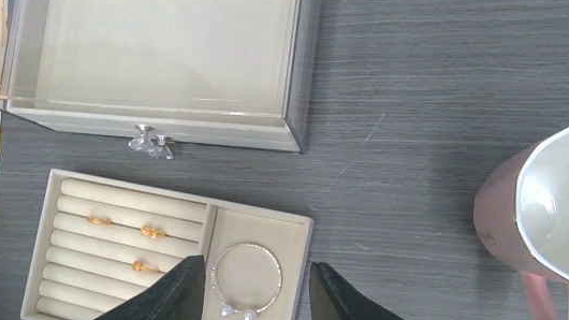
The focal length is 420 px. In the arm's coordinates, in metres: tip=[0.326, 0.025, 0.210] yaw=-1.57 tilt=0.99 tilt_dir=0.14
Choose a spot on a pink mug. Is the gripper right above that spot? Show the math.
Pink mug: pixel (538, 213)
Going straight down, the gripper lands at: (308, 265)
Gap right in the picture ≈ 0.167 m
Gap up in the picture ≈ 0.040 m
Picture right, in the arm's axes = (cos(yaw), sin(yaw)) = (cos(-1.57), sin(-1.57)) = (0.001, -1.000)
Picture up, in the arm's axes = (-sin(yaw), cos(yaw)) = (1.000, 0.001)
Move = gap right * picture right + gap up * picture up = 0.167 * (0.001, -1.000) + 0.040 * (1.000, 0.001) = (0.040, -0.167) m
New position = tip + move = (0.326, 0.025) + (0.040, -0.167) = (0.366, -0.142) m
Distance to move = sqrt(0.040^2 + (-0.167)^2) = 0.172 m
Lined up (within 0.02 m)? 0.172 >= 0.02, so no
